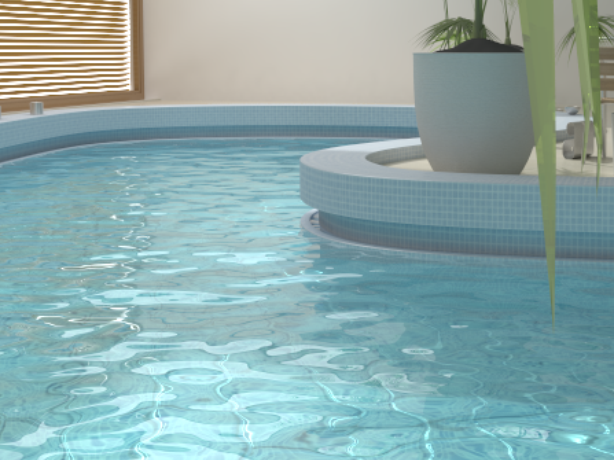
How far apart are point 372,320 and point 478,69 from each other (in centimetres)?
199

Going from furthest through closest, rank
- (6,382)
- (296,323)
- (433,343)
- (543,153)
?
(296,323)
(433,343)
(6,382)
(543,153)

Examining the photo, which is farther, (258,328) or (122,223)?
(122,223)

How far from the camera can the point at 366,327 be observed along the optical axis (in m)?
4.08

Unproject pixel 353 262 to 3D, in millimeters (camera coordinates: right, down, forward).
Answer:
(203, 141, 5283)

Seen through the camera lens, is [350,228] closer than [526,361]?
No

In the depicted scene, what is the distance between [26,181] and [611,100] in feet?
13.3

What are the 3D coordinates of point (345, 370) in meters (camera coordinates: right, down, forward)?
(0.11, 0.40, 3.55)

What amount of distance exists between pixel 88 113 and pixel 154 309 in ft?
24.8

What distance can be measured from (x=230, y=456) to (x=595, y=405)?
98 centimetres

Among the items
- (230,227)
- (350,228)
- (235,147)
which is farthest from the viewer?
(235,147)

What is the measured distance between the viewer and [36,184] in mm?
8405

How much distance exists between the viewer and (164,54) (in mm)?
15600

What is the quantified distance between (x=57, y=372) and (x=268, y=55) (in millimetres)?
11877

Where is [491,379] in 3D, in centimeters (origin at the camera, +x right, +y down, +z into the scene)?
(52, 42, 342)

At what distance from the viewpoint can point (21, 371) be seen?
11.8 feet

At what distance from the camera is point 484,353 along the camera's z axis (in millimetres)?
3710

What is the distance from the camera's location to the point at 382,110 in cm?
1231

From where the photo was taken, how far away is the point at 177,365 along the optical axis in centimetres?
362

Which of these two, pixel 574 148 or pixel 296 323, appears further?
pixel 574 148

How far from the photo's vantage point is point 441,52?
5808 millimetres

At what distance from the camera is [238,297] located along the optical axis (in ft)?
15.1

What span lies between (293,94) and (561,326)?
37.1 ft
